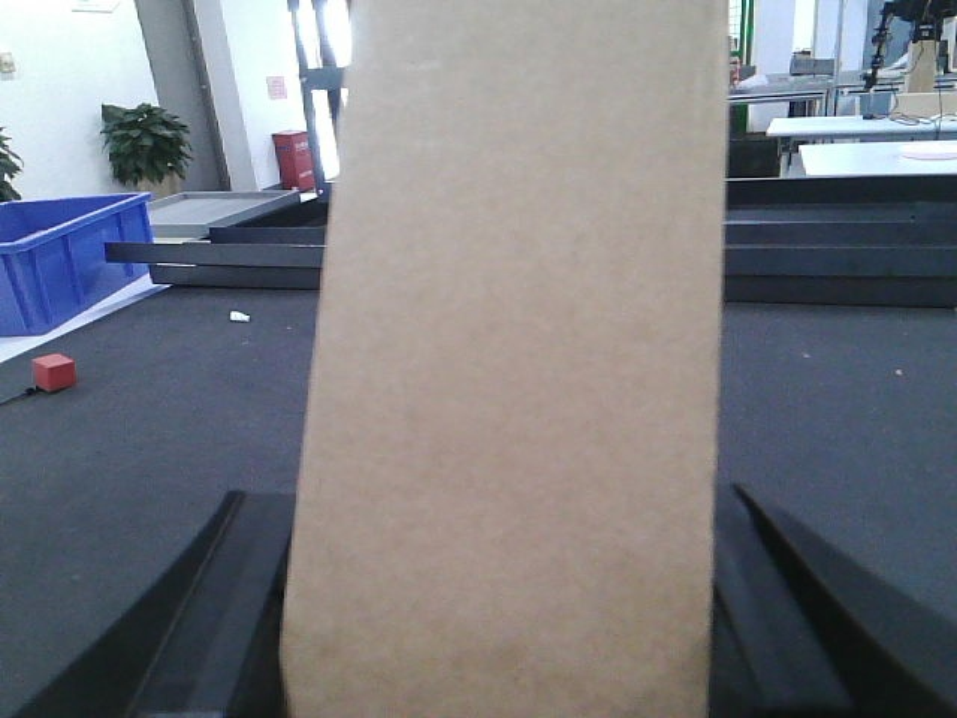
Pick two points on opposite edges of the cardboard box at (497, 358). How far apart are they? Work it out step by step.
True span ≈ 4.7 cm
Edge pixels: (314, 352), (718, 366)
Apparent span = √((718 - 314)² + (366 - 352)²) = 404 px
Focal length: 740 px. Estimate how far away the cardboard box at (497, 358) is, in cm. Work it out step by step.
Depth = focal length × true span / apparent span = 740 × 4.7 / 404 = 8.6 cm
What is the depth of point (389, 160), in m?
0.091
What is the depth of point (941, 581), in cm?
50.3
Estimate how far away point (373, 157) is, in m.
0.091
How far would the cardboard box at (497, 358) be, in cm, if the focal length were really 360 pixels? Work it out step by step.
Depth = focal length × true span / apparent span = 360 × 4.7 / 404 = 4.2 cm
